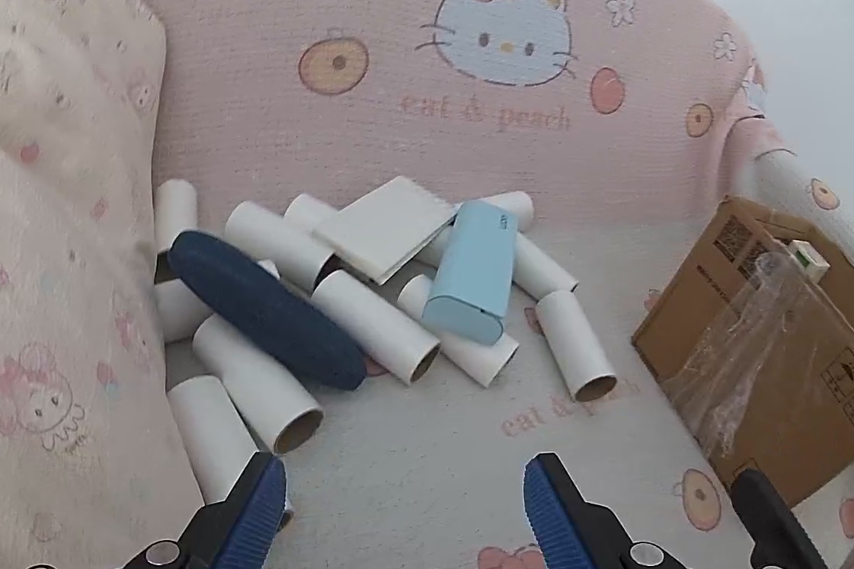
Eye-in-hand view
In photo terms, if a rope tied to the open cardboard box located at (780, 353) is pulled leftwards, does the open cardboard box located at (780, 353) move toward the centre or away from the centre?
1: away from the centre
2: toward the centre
2

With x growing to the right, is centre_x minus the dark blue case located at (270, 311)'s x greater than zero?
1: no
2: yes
2

